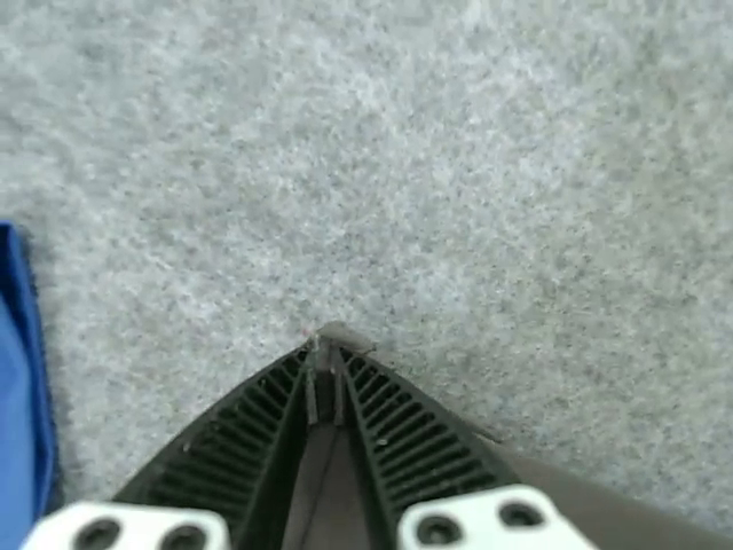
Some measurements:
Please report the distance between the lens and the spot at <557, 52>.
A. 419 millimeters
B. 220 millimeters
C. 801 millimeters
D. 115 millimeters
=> D.
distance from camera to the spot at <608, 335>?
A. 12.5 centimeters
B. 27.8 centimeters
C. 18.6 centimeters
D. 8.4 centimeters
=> A.
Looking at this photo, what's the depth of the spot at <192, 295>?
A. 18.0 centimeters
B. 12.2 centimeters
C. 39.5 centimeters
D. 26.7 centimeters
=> B.
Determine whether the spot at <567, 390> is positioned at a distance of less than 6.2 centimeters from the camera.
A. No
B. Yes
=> A.
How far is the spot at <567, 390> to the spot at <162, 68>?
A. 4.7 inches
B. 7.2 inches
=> A.
